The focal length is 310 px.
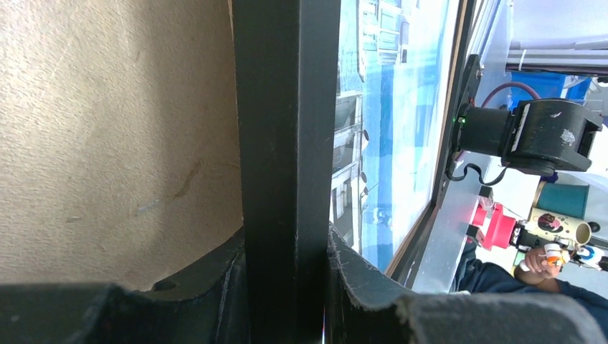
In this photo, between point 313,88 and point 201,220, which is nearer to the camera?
point 313,88

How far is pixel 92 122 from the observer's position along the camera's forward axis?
94 mm

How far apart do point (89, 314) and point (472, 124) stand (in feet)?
1.489

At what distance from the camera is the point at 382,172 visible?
26.7cm

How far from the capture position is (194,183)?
128 millimetres

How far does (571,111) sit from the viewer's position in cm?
34.0

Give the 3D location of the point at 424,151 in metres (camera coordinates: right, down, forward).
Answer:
(0.133, -0.027, 0.354)

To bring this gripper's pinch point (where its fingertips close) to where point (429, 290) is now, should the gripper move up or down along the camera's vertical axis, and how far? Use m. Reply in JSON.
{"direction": "down", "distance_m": 0.205}

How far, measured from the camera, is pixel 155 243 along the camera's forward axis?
0.121 meters

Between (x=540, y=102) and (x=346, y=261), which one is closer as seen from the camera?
(x=346, y=261)

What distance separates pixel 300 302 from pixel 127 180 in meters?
0.072

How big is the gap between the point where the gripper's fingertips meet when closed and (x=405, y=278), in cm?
33.0

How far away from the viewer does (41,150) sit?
0.282 ft

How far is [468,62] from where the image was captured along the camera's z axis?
42.6cm

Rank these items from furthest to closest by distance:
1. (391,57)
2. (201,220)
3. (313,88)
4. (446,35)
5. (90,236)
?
(446,35) > (391,57) > (201,220) > (90,236) > (313,88)

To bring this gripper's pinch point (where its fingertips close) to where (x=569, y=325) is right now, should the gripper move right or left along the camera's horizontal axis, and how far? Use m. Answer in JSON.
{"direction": "right", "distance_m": 0.035}

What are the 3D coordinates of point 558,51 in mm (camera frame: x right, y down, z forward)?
(508, -252, 620)

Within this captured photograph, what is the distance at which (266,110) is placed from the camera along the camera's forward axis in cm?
8.0

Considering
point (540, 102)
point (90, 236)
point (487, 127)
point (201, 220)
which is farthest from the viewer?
point (487, 127)

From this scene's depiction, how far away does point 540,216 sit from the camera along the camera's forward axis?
2.219 m

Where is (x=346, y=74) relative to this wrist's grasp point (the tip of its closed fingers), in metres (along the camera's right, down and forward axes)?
(0.030, -0.083, 0.032)

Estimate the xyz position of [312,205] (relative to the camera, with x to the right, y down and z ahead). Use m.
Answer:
(0.001, 0.009, 0.093)

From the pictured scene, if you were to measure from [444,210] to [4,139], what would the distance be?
1.826ft

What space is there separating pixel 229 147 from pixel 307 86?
0.069m

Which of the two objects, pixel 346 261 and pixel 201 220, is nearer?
pixel 346 261

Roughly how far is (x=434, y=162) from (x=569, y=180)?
2.649 metres

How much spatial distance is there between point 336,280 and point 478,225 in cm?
95.3
